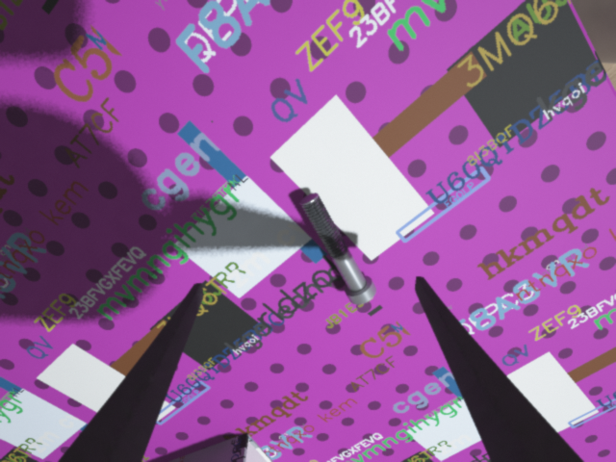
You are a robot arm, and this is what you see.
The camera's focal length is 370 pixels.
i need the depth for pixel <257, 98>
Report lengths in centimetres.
Somewhere near 12.5 cm.

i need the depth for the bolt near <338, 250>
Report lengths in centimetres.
Somewhere near 14.0 cm.

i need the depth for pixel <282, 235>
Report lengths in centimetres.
Somewhere near 14.8 cm.

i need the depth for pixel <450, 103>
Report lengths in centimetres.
Somewhere near 12.7 cm.

